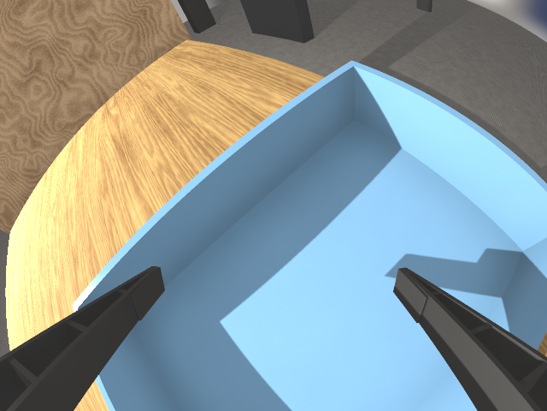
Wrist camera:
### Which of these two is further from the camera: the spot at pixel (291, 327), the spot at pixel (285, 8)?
the spot at pixel (285, 8)

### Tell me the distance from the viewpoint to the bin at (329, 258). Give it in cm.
~15.0 cm

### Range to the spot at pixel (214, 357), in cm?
~13.6 cm

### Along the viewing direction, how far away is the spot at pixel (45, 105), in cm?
~32.4 cm

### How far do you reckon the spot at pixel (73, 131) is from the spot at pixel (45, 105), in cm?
~10.7 cm

